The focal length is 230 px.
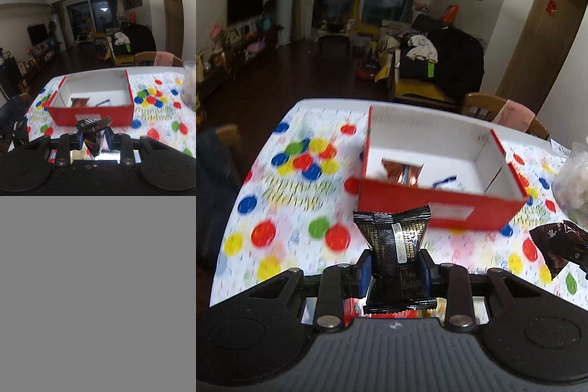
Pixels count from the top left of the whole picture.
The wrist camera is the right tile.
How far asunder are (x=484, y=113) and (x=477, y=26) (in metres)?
1.758

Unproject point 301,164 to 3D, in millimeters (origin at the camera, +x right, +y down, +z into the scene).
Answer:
(-186, -65, 437)

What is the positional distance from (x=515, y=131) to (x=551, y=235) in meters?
0.699

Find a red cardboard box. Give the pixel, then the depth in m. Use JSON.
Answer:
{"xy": [461, 208], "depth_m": 0.345}

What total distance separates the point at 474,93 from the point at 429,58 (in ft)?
3.600

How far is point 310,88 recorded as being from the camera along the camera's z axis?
2.152m

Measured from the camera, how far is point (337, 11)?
3.297 metres

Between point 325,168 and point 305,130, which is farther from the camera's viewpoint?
point 305,130

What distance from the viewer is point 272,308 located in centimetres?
6.0

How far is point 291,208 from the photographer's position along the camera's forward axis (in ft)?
1.210

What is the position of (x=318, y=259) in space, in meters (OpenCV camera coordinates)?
(-0.112, 0.096, 0.321)

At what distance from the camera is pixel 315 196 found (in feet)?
1.290

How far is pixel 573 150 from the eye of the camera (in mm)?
478

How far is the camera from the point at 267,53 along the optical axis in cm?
293.3

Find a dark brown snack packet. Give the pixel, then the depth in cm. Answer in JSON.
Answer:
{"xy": [554, 244], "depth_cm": 17.5}

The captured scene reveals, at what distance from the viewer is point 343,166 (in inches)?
17.86

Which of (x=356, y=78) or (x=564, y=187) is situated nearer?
(x=564, y=187)

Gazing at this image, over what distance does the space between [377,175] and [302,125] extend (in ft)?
0.824

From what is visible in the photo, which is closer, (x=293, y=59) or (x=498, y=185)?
(x=498, y=185)
